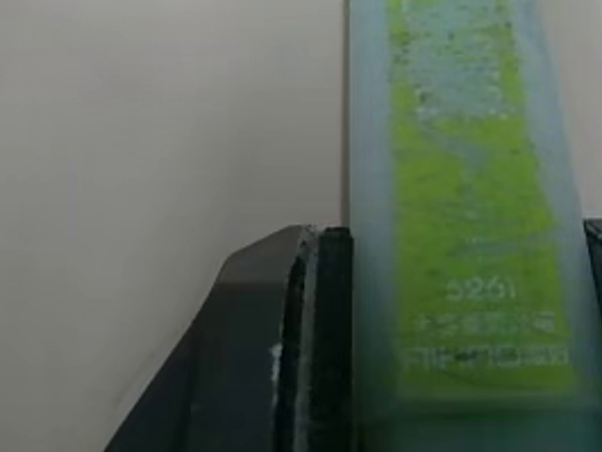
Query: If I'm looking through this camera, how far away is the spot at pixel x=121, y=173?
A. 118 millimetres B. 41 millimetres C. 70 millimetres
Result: A. 118 millimetres
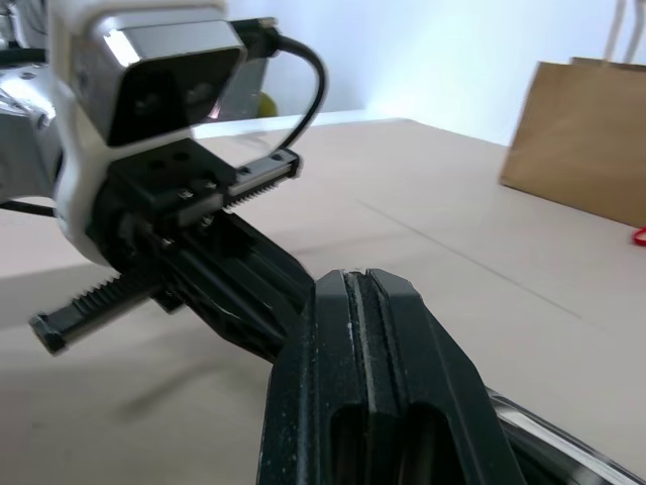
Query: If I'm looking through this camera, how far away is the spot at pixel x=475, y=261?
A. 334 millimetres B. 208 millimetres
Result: A. 334 millimetres
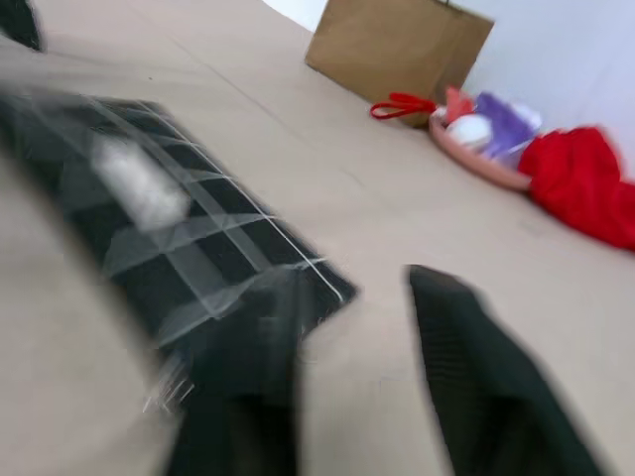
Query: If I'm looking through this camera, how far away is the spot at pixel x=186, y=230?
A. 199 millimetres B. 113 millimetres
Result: A. 199 millimetres
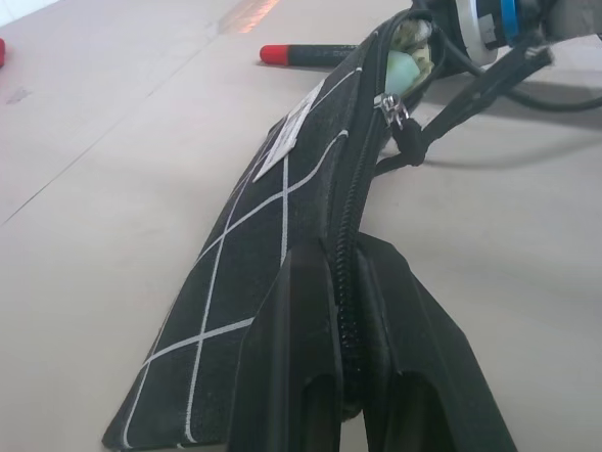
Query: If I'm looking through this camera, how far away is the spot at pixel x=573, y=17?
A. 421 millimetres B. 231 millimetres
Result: B. 231 millimetres
